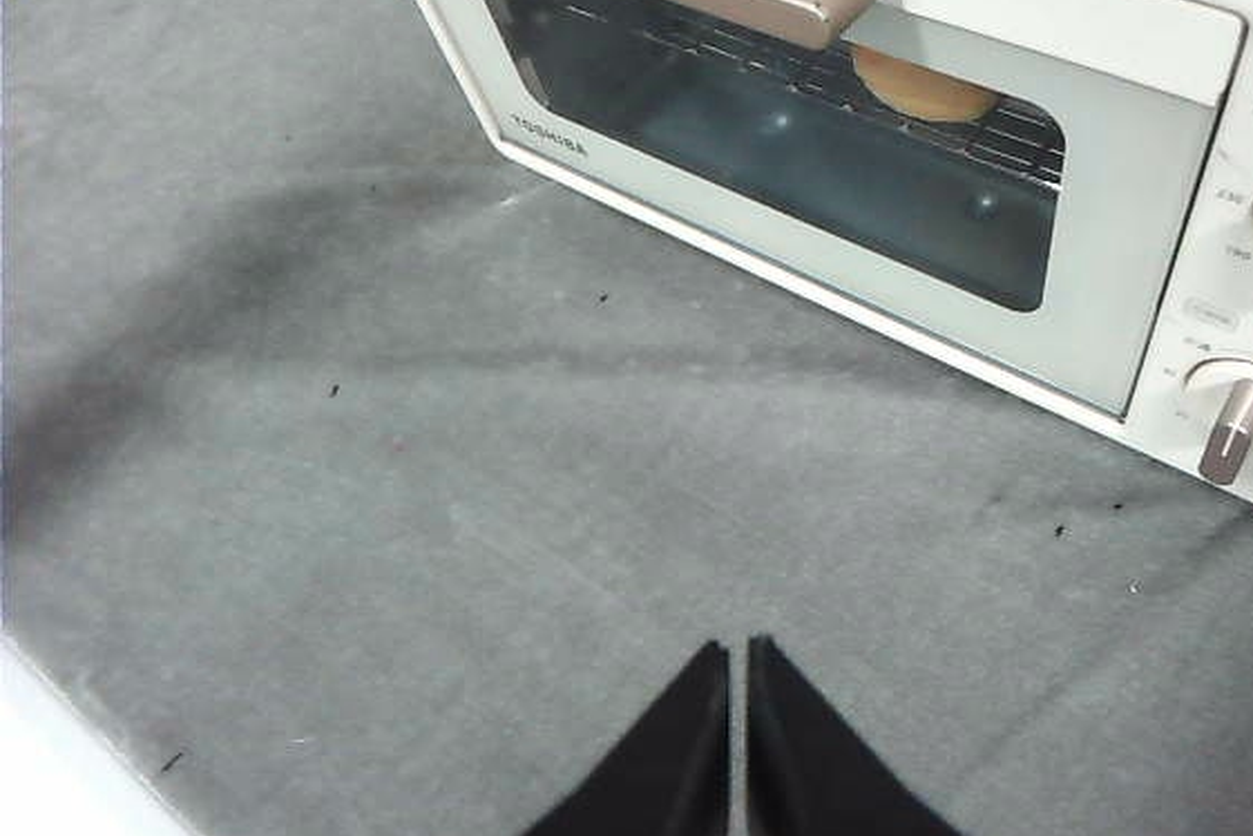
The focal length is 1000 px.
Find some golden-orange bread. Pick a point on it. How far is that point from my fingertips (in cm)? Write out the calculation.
Where the fingertips would meet: at (740, 672), depth ≈ 12.3 cm
Golden-orange bread: at (910, 88), depth ≈ 31.4 cm
Forward = object depth − fingertip depth = 31.4 − 12.3 = 19.1 cm
Right of the fingertips ≈ 5.4 cm
Down from the fingertips ≈ -13.6 cm
Distance = √(forward² + right² + down²) = √(19.1² + 5.4² + (-13.6)²) = 24.1 cm
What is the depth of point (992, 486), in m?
0.373
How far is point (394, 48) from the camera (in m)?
0.564
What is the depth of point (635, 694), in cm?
35.7
